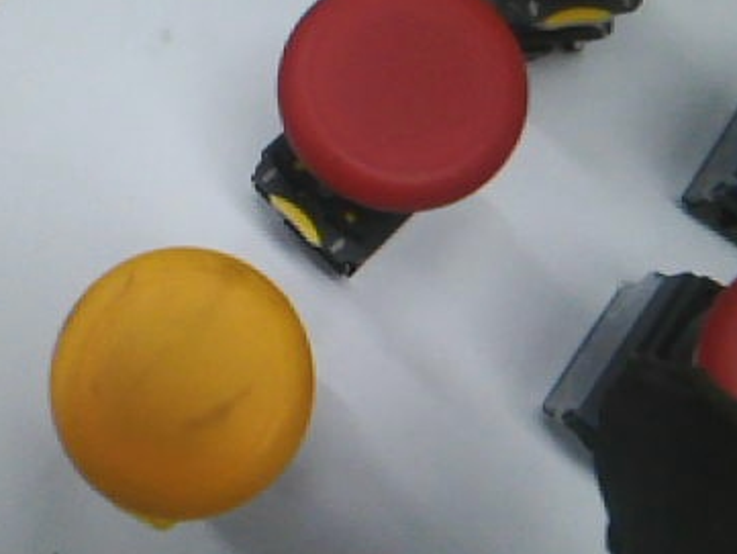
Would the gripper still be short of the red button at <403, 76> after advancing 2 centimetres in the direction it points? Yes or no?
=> yes
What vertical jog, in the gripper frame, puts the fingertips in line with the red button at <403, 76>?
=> up 3.7 centimetres
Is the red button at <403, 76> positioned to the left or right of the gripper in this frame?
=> right
